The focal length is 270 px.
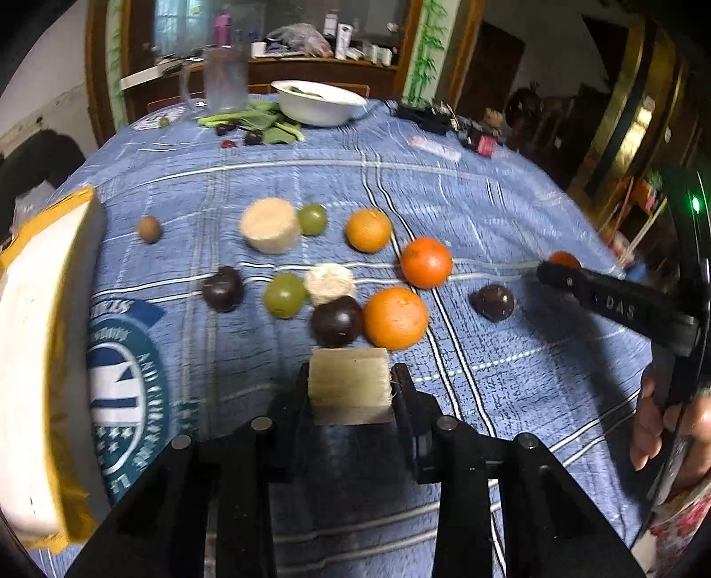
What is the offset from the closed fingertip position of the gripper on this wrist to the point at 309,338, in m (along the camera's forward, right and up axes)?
(0.019, -0.024, 0.013)

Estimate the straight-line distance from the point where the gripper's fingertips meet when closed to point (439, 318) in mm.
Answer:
73

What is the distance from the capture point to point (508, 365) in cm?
15.3

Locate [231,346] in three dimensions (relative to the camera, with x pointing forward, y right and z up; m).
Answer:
(0.138, -0.067, -0.026)

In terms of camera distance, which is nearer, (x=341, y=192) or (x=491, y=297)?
(x=491, y=297)

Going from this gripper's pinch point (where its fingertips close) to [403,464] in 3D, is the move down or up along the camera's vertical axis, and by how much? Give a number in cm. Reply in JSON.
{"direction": "down", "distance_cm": 4.5}

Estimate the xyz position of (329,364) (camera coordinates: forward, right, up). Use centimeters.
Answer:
(10.8, -1.0, -2.6)

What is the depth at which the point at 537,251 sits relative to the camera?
239 millimetres

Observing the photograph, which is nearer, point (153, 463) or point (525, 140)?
point (153, 463)

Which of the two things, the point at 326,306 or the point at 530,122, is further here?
the point at 530,122

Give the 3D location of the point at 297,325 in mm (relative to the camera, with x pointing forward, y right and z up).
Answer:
(154, -32, -15)

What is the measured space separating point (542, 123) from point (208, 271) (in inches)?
142.30

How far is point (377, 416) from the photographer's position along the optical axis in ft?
0.333

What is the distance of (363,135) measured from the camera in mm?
354

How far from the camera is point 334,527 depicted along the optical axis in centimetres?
9.0

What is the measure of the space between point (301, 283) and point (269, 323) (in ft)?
0.096

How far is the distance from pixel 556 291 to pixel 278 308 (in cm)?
24.4

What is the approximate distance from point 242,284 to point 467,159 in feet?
1.293

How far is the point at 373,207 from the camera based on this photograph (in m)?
0.233

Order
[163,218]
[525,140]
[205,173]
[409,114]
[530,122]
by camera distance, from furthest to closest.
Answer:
[525,140] > [530,122] > [409,114] > [205,173] > [163,218]

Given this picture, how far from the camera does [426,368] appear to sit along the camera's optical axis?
0.489 ft

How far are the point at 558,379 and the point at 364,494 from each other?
15.2 cm

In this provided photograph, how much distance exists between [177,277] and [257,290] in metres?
0.064

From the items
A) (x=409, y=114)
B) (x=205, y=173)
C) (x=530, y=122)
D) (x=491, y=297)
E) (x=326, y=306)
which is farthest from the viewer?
(x=530, y=122)

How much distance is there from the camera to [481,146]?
0.394m

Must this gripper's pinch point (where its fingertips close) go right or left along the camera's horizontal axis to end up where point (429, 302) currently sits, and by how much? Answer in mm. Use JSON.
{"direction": "right", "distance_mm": 51}

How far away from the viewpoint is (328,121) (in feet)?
1.127
